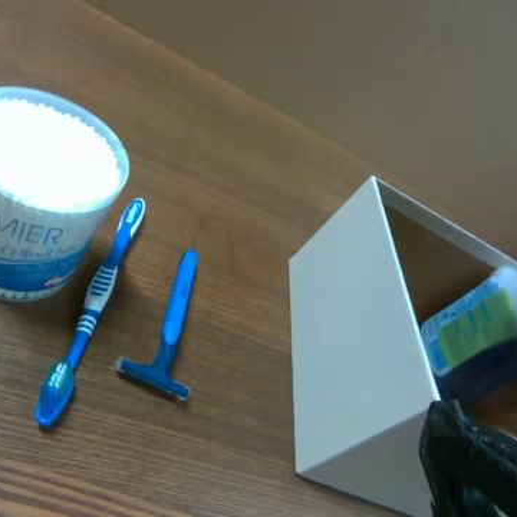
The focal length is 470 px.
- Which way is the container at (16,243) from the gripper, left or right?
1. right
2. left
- 2
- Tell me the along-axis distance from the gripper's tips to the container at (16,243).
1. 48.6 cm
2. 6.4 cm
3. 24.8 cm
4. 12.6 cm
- 4
